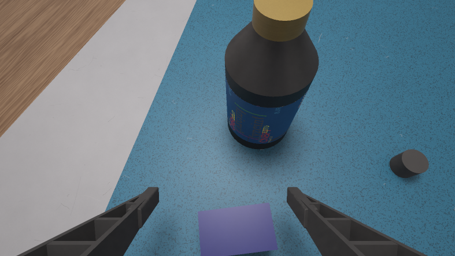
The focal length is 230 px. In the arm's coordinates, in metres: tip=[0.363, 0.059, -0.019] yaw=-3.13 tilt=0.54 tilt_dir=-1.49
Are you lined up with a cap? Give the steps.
Cap: pixel (409, 163)
Going straight down, the gripper lands at: (225, 204)
Error right in the picture ~ 0.159 m
Error up in the picture ~ 0.031 m
Picture right, in the arm's axes = (cos(yaw), sin(yaw)) = (cos(-3.13), sin(-3.13)) = (-1.000, -0.012)
Picture up, in the arm's axes = (-sin(yaw), cos(yaw)) = (0.012, -1.000)
Move = error right * picture right + error up * picture up = 0.159 * (-1.000, -0.012) + 0.031 * (0.012, -1.000) = (-0.159, -0.033) m
Target = tip + move = (0.363, 0.059) + (-0.159, -0.033) = (0.204, 0.026) m
Length of the move = sqrt((-0.159)**2 + (-0.033)**2) = 0.162 m
Lined up (within 0.02 m)? 0.162 >= 0.02, so no
